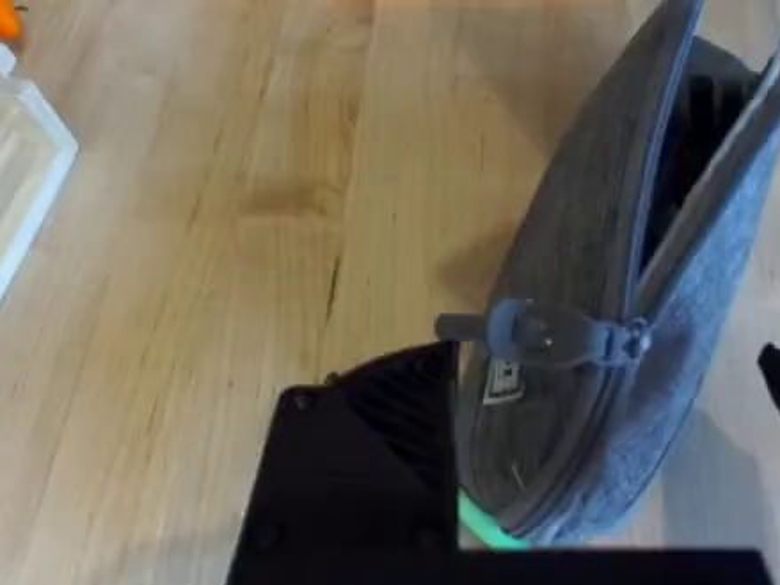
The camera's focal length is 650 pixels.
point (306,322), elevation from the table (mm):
0
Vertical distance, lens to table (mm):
254
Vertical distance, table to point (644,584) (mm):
181
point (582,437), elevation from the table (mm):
86
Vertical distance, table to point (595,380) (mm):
94
